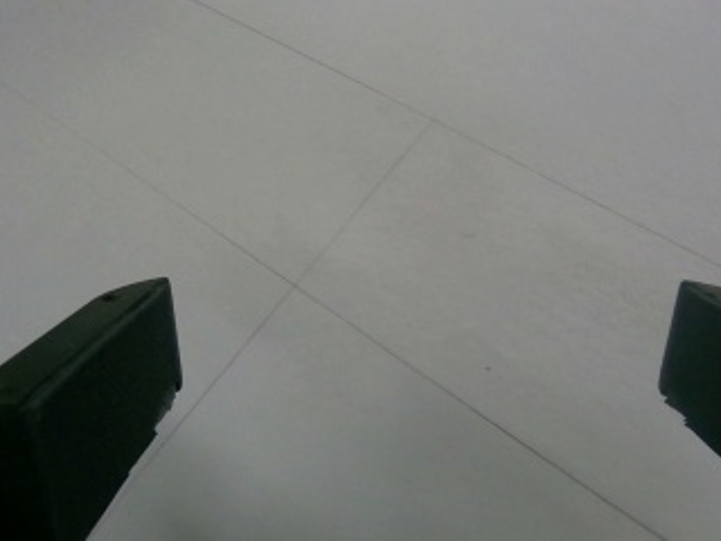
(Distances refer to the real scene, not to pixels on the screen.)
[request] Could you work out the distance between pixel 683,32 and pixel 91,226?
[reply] 272 mm
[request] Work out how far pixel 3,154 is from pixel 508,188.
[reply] 220 mm
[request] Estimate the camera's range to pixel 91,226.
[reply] 202 mm
